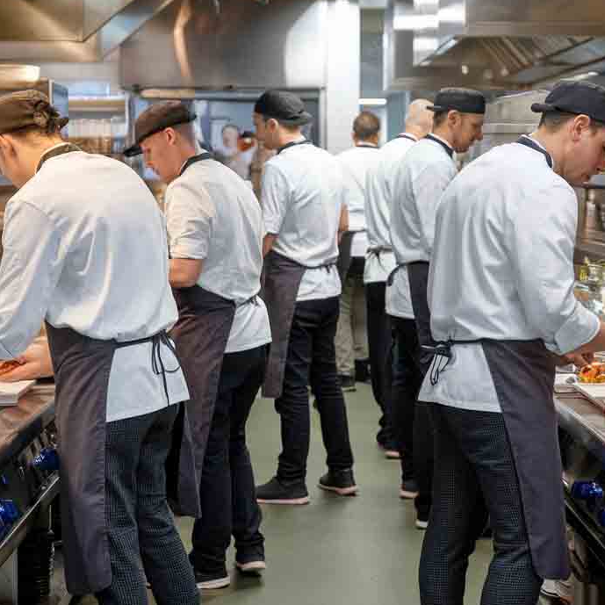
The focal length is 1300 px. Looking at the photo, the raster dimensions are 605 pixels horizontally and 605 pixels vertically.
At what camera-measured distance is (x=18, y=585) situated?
3888mm

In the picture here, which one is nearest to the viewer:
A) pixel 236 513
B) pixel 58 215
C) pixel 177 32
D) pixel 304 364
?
pixel 58 215

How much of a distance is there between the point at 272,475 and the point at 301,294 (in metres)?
1.15

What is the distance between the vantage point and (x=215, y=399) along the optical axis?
430 cm

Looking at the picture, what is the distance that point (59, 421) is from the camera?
10.3ft

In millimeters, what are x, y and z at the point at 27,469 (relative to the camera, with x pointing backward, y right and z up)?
(-3500, -741, -450)

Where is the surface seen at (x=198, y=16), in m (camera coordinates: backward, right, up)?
(-10.32, -0.82, 2.27)

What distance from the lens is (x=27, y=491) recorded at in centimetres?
347

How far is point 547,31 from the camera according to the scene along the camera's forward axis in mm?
5422

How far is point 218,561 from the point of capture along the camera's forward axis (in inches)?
180

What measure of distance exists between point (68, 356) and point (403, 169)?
263 cm

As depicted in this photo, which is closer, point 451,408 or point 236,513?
point 451,408

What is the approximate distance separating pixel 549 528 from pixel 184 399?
0.97 m

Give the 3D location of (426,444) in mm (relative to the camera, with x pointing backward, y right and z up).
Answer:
(-4935, 471, -541)

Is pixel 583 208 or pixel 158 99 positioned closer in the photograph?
pixel 583 208

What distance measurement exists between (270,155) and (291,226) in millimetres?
4563

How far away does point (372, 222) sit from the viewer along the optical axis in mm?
6698

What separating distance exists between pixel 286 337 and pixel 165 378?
90.4 inches

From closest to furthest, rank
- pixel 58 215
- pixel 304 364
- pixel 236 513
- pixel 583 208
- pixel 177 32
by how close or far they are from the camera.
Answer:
1. pixel 58 215
2. pixel 236 513
3. pixel 304 364
4. pixel 583 208
5. pixel 177 32

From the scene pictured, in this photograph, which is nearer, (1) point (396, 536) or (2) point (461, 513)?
(2) point (461, 513)

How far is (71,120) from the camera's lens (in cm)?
889

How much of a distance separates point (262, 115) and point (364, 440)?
7.28ft

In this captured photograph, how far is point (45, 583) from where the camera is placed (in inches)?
158
